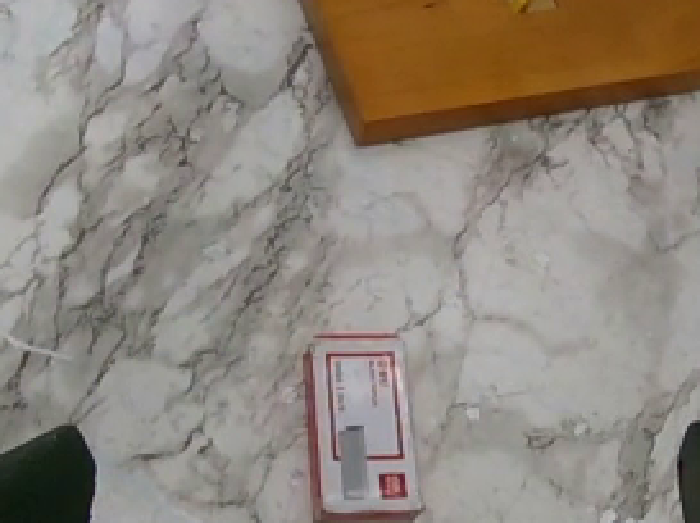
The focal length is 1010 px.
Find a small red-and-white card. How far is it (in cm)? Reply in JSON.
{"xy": [365, 478], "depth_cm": 36.7}
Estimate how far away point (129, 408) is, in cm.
37.0
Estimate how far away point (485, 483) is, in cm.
39.3
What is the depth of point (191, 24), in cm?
45.2
